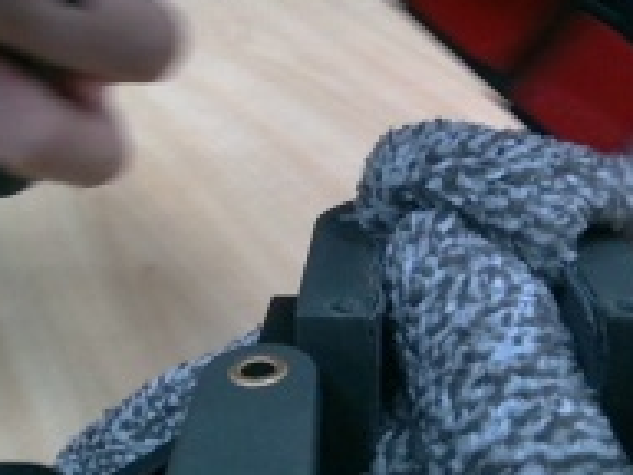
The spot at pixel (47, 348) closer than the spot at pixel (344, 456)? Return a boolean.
False

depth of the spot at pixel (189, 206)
Roughly 0.274 metres.

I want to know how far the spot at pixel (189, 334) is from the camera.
Roughly 0.217 metres.

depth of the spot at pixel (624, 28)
Roughly 0.080 metres.

